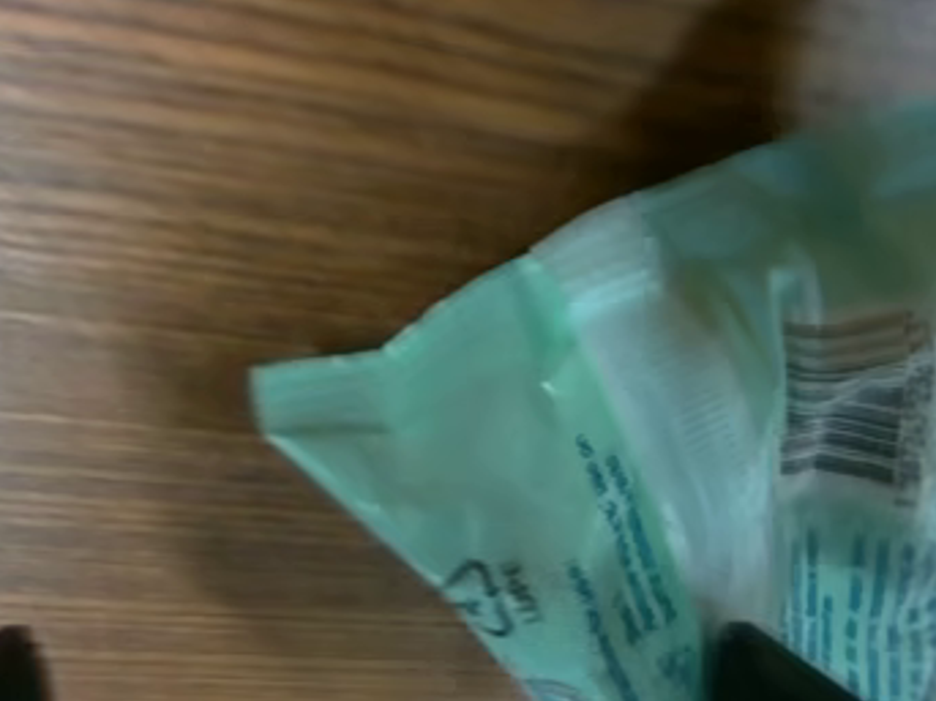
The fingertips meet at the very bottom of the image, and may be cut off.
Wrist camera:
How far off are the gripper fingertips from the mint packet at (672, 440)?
40 millimetres
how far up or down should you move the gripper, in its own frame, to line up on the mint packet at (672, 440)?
up: 25 millimetres
